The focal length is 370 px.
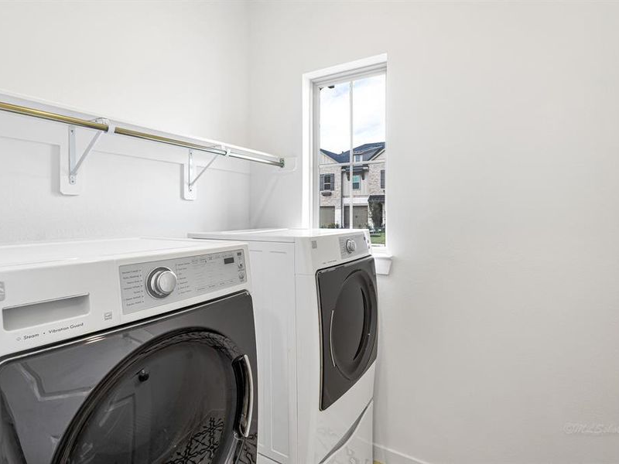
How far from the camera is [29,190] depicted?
126cm

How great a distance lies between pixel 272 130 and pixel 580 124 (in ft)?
4.89

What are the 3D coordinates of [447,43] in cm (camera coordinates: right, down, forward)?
(62, -85, 168)

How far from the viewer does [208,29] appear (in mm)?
1986

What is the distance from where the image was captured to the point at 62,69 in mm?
1349

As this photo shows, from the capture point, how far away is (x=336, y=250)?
1426mm

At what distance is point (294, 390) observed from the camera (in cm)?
132

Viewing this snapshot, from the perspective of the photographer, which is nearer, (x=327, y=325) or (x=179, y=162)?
(x=327, y=325)

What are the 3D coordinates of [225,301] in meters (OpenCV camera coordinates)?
(-0.21, 0.18, 0.94)

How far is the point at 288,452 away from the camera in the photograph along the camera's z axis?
1.32m

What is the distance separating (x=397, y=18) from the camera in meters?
1.80

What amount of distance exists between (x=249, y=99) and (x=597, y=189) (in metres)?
1.83

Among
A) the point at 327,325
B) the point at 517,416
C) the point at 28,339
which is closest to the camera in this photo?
the point at 28,339

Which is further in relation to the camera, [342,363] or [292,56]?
[292,56]

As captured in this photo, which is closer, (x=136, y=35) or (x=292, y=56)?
(x=136, y=35)

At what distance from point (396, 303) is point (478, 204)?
0.60 metres

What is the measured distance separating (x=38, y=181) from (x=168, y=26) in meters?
0.96

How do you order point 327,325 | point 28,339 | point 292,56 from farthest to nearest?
point 292,56
point 327,325
point 28,339

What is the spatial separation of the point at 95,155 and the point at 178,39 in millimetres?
762

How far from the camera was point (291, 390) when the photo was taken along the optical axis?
4.34 feet

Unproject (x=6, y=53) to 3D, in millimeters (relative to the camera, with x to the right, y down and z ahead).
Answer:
(-983, -579, 1201)

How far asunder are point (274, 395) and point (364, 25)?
1.77 meters

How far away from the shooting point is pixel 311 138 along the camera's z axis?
2.18 metres
